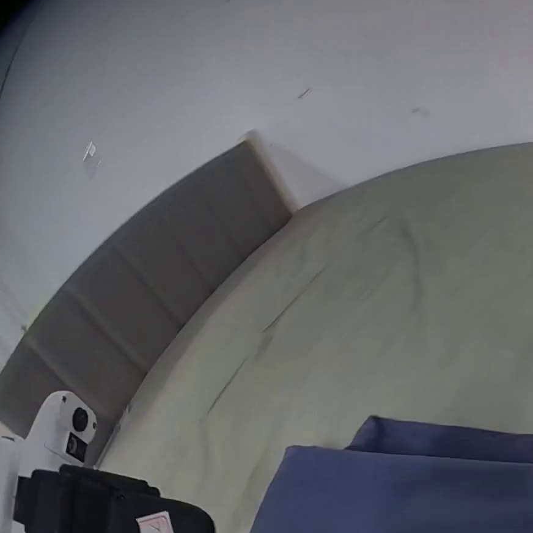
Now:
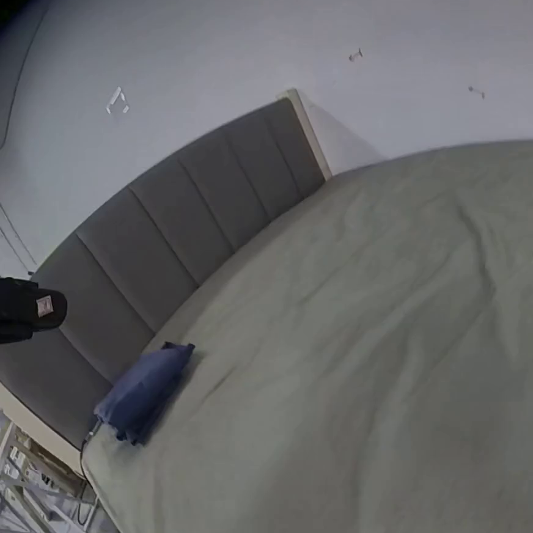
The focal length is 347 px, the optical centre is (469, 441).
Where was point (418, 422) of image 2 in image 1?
[356, 416]
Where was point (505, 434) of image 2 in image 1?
[427, 415]
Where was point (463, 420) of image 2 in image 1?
[392, 409]
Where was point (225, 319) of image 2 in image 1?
[206, 354]
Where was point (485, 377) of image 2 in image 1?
[412, 370]
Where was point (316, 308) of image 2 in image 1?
[279, 333]
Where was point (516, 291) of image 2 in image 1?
[445, 291]
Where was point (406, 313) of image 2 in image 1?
[351, 326]
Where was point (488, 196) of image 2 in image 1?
[430, 209]
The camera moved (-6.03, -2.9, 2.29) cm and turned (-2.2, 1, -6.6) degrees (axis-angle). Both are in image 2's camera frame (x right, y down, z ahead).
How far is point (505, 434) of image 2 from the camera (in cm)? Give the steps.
In image 1: (427, 415)
Lens distortion: small
Without the rotation = (427, 415) rotated by (2.2, -1, 6.6) degrees = (425, 396)
Shift in x = 425 - 505 = -80 px
Pixels from centre = 425 - 469 = -44 px
Depth = (focal length × move right - pixels from centre × move ahead) / shift = (347 × (-6.03) - (-44) × 2.29) / (-80) = (-2092.41 - (-100.76)) / (-80) = -1991.65 / (-80) = 24.9 cm
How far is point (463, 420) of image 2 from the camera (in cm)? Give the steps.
In image 1: (392, 409)
Lens distortion: small
Without the rotation = (392, 409) rotated by (2.2, -1, 6.6) degrees = (390, 386)
Shift in x = 390 - 463 = -73 px
Pixels from centre = 390 - 469 = -79 px
Depth = (focal length × move right - pixels from centre × move ahead) / shift = (347 × (-6.03) - (-79) × 2.29) / (-73) = (-2092.41 - (-180.91)) / (-73) = -1911.5 / (-73) = 26.2 cm
